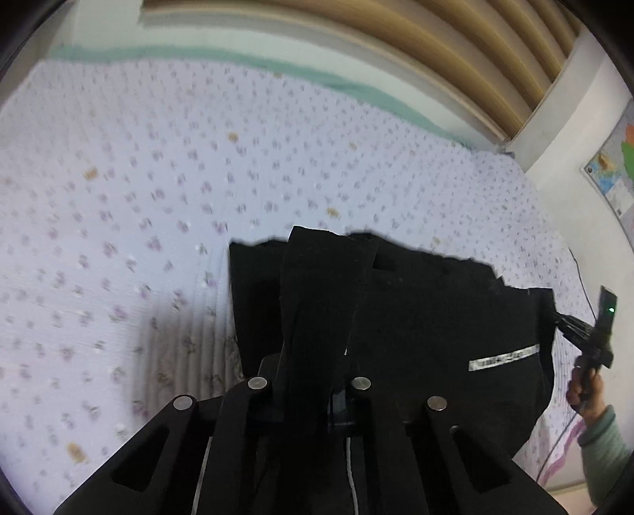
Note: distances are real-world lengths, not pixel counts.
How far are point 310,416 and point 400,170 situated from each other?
0.50 m

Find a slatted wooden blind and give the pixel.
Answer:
[395, 48]

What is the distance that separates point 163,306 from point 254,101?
41.5 centimetres

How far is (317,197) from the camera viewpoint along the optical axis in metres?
0.32

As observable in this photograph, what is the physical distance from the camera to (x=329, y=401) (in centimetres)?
8.0

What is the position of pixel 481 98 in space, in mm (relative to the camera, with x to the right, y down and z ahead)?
(591, -604, 547)

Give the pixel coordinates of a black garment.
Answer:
(417, 317)

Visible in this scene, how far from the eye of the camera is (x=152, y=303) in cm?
17.3

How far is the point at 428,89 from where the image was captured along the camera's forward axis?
0.57 meters

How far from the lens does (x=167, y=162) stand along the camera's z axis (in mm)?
247

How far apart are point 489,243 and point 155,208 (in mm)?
632

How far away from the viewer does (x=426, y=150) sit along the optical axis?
1.804 feet

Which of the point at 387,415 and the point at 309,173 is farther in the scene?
the point at 309,173

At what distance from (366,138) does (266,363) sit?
514 mm

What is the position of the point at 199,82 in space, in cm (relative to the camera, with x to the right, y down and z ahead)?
(-23.3, -38.2, 35.2)

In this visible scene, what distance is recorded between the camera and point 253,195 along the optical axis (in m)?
0.28

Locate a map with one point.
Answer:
[618,165]

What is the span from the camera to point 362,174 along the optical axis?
396 millimetres

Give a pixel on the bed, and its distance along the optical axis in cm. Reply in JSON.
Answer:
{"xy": [159, 179], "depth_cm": 23.3}

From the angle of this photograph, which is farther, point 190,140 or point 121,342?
point 190,140

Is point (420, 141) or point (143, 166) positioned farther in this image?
point (420, 141)
